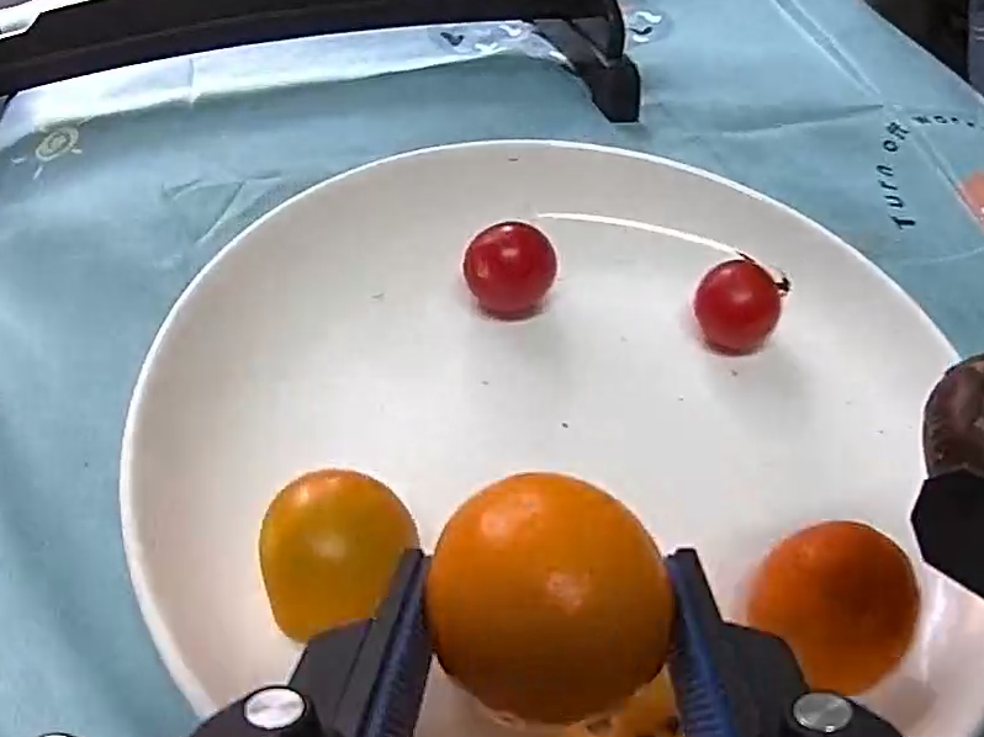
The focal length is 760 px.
[request] Reading across the image the way English is read, which one comes later, the red tomato at (507, 261) or the yellow tomato at (336, 535)?
[reply] the red tomato
[request] Which way, right or left in the camera view, would the yellow tomato at (336, 535) need to slide to close the horizontal gap with the red tomato at (507, 261)?
[reply] right
[request] With only the camera's flash lighting them and equally reflective surfaces, which should I tell someone will look dimmer, the red tomato at (507, 261) or the yellow tomato at (336, 535)?
[reply] the red tomato
